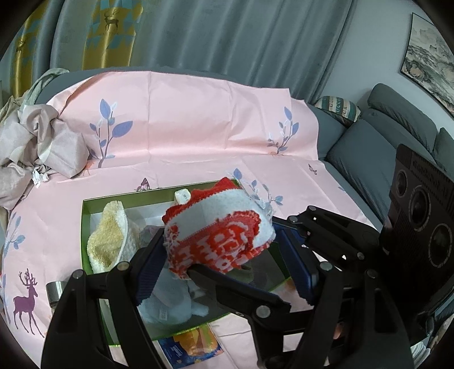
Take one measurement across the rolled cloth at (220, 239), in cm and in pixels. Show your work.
Physical size ≈ 5.3 cm
Endpoints: (199, 189), (233, 269)
Size in the image = √((233 − 199)² + (269 − 189)²) = 87 px
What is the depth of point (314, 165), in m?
0.68
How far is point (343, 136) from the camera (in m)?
0.81
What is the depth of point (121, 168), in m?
0.34
